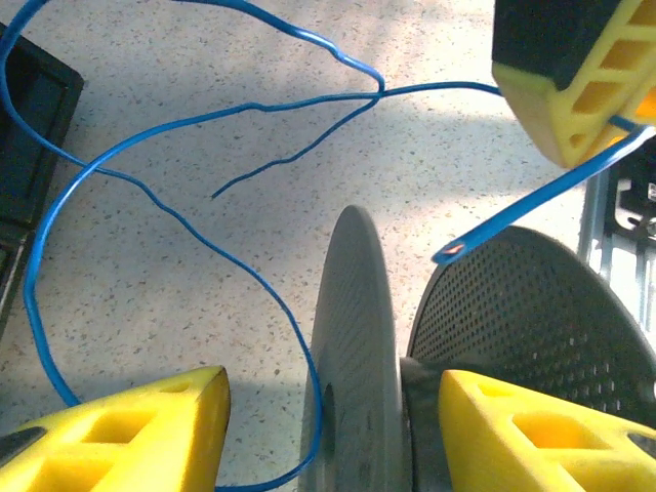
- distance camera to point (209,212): 12 in
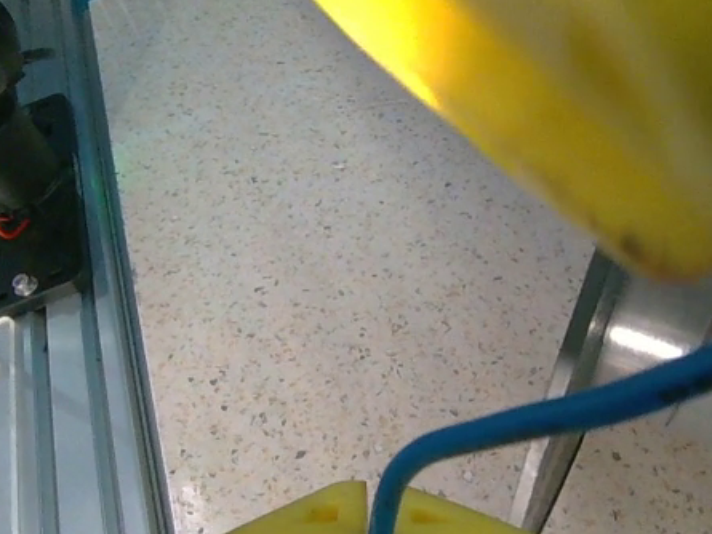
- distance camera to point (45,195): 16 in
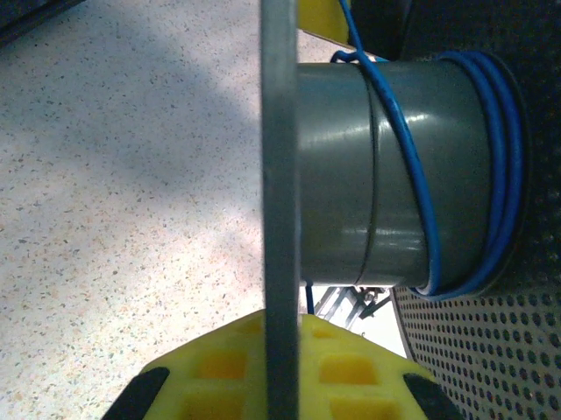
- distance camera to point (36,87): 12 in
